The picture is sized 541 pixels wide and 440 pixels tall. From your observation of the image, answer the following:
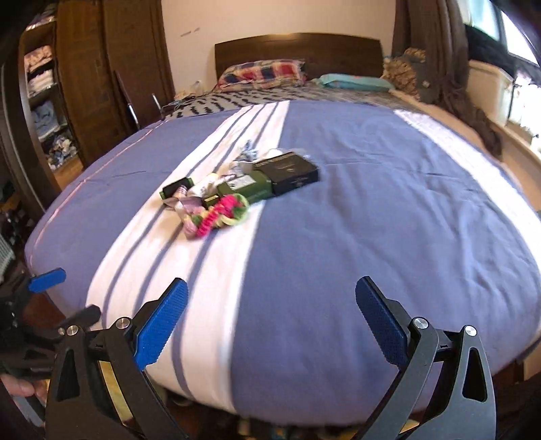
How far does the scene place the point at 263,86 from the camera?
1228mm

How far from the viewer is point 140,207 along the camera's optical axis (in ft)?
0.95

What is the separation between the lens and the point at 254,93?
3.847ft

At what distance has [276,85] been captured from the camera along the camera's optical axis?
1216 mm

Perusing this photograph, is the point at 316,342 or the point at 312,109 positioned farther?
the point at 312,109

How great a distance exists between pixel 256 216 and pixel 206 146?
31.0 cm

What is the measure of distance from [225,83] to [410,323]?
1.67m

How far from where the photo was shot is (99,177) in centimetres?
44.9

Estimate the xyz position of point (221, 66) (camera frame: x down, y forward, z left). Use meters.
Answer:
(-1.404, 1.455, 0.438)

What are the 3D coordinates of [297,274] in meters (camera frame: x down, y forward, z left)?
(0.043, 0.172, -0.023)

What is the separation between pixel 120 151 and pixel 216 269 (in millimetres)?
724

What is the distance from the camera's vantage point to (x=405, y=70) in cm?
96.1

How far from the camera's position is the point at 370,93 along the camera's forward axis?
1.04 metres

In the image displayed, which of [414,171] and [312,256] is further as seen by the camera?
[414,171]

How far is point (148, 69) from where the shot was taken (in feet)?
4.23

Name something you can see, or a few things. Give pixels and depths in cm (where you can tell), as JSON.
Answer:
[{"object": "brown wardrobe", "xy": [101, 84]}, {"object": "blue blanket", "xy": [388, 220], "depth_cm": 20.4}]

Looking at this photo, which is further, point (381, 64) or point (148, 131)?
point (381, 64)

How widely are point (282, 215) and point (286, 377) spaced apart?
0.537ft
